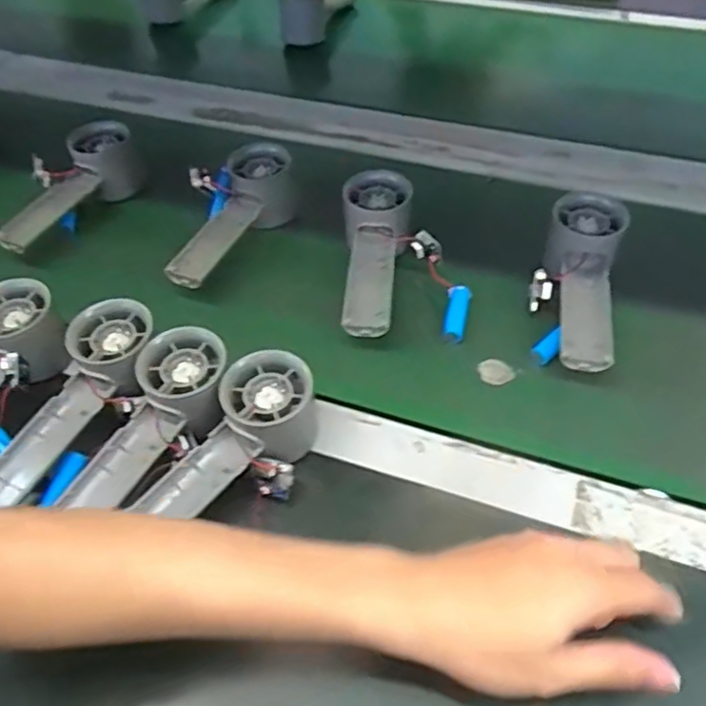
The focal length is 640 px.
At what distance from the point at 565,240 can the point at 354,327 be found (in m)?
0.18

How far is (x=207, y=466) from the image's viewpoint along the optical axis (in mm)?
399

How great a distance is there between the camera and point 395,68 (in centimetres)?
78.1

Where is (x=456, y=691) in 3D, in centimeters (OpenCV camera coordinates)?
(5.6, 18.3, 34.7)

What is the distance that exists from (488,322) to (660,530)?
0.19 m

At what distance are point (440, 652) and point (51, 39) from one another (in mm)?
887

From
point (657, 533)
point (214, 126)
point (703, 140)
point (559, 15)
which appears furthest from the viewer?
point (703, 140)

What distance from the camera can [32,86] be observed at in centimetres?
72.9

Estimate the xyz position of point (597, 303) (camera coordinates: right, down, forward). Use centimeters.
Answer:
(18.1, -3.6, 47.5)

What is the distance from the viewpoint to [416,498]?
413mm

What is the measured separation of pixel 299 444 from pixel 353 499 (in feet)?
0.17

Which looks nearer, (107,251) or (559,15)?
(107,251)

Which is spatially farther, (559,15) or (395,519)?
(559,15)

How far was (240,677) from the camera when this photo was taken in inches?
13.73

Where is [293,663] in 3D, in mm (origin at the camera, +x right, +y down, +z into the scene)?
(-33, 171, 351)

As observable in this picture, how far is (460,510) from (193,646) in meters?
0.18

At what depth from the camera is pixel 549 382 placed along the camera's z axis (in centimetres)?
47.1

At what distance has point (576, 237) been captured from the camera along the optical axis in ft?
1.65

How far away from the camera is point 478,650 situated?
29.5 centimetres

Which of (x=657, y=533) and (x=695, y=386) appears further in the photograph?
(x=695, y=386)

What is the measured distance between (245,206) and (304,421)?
214mm

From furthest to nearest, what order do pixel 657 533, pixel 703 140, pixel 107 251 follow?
1. pixel 703 140
2. pixel 107 251
3. pixel 657 533

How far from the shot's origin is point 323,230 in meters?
0.58
